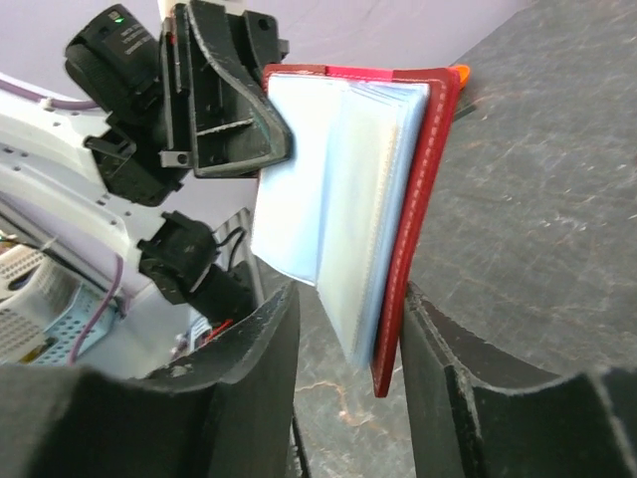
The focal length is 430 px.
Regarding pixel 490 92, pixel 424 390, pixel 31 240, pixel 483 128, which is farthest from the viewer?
pixel 31 240

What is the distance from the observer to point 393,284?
124 millimetres

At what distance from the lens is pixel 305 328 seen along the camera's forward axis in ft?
1.573

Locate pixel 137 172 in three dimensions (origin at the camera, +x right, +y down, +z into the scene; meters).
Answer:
(-0.150, -0.055, 0.373)

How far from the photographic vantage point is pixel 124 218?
1.624 feet

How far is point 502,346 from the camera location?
0.314 meters

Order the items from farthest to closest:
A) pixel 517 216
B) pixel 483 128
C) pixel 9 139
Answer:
pixel 483 128, pixel 9 139, pixel 517 216

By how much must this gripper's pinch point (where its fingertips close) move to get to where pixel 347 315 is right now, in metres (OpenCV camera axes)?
(-0.001, 0.008, -0.004)

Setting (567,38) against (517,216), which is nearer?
(517,216)

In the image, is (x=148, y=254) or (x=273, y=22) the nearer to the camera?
(x=273, y=22)

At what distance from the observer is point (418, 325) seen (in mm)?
102

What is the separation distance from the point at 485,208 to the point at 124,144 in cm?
34.1

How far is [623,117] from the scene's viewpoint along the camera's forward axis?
399 mm

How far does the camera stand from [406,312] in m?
0.117

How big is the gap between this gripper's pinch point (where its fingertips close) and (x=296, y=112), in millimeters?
95

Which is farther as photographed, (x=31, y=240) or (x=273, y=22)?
(x=31, y=240)

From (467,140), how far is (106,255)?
0.673 metres

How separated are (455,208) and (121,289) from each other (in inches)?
26.79

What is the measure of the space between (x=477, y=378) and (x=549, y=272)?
0.313 metres

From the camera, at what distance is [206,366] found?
3.06 inches

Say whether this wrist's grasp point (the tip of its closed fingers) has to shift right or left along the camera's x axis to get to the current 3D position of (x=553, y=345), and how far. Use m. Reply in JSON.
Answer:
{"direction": "right", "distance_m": 0.155}

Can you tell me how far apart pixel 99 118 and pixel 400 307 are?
37.0cm

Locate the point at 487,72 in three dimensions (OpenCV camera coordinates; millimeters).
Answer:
(262, -258, 645)

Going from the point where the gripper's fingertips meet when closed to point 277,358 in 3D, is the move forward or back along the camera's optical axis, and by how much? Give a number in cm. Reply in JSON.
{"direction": "back", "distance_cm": 5.7}

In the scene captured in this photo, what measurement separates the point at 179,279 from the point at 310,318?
158mm

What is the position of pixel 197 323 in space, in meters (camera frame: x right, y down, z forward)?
(-0.172, 0.121, 0.636)

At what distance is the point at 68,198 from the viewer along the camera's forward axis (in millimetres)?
488
